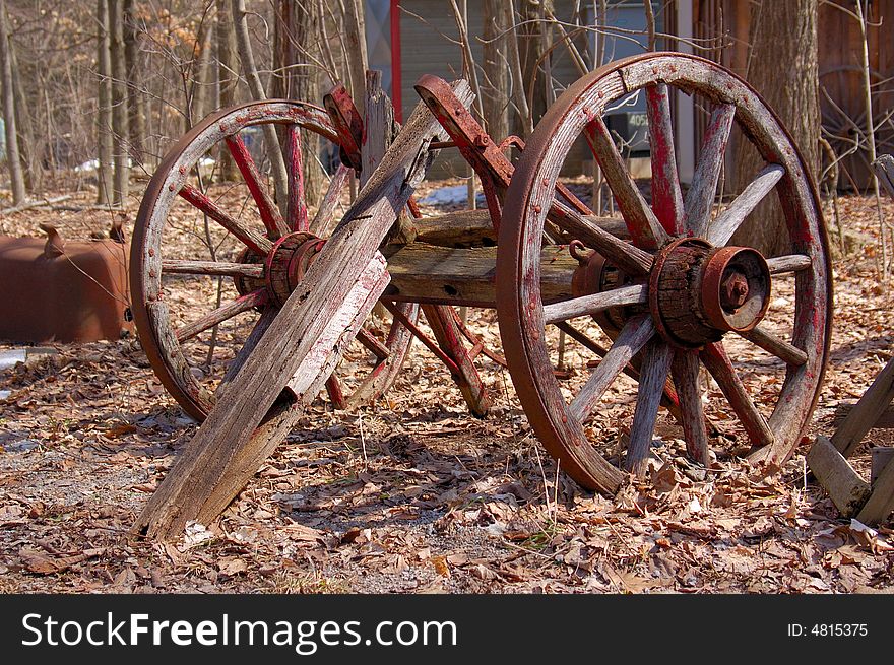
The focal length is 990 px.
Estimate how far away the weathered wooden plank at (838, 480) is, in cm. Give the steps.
Opposite edges: (810, 449), (861, 505)
True size ≈ 27.3 cm
Apparent size = √((861 - 810)² + (505 - 449)²) = 76 px
Distance = focal length · true size / apparent size = 990 · 27.3 / 76 = 355.6 cm
